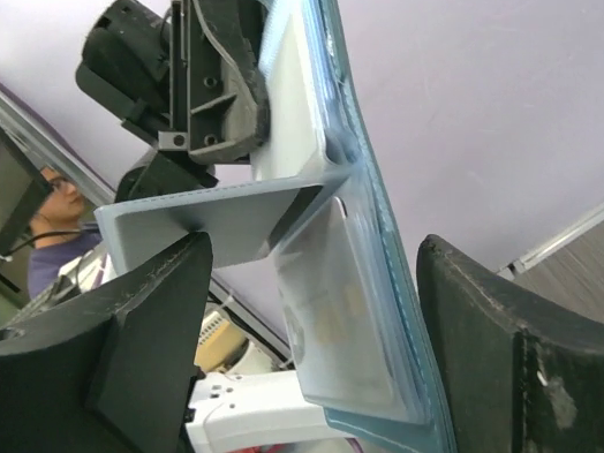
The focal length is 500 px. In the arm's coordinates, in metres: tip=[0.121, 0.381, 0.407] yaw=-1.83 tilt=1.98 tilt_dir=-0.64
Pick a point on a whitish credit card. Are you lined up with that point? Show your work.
Whitish credit card: pixel (346, 300)
Going straight down, the gripper lands at: (310, 245)
Offset right in the image ≈ 0.003 m
Offset up in the image ≈ -0.020 m
Image right, in the arm's axes = (cos(yaw), sin(yaw)) = (cos(-1.83), sin(-1.83)) = (-0.256, -0.967)
Image up, in the arm's axes = (-sin(yaw), cos(yaw)) = (0.967, -0.256)
Move = offset right · image right + offset up · image up = 0.003 · (-0.256, -0.967) + (-0.020) · (0.967, -0.256) = (-0.020, 0.002) m
Target = tip + move = (0.121, 0.381) + (-0.020, 0.002) = (0.101, 0.383) m
Distance to move = √((-0.020)² + 0.002²) = 0.02010 m
Lined up (within 0.02 m)? 0.02010 ≥ 0.02, so no
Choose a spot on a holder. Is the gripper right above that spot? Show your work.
Holder: pixel (389, 248)
Going straight down, the gripper lands at: (310, 245)
Offset right in the image ≈ 0.022 m
Offset up in the image ≈ -0.029 m
Image right, in the arm's axes = (cos(yaw), sin(yaw)) = (cos(-1.83), sin(-1.83)) = (-0.256, -0.967)
Image up, in the arm's axes = (-sin(yaw), cos(yaw)) = (0.967, -0.256)
Move = offset right · image right + offset up · image up = 0.022 · (-0.256, -0.967) + (-0.029) · (0.967, -0.256) = (-0.034, -0.014) m
Target = tip + move = (0.121, 0.381) + (-0.034, -0.014) = (0.087, 0.367) m
Distance to move = √((-0.034)² + (-0.014)²) = 0.037 m
Lined up (within 0.02 m)? 0.037 ≥ 0.02, so no
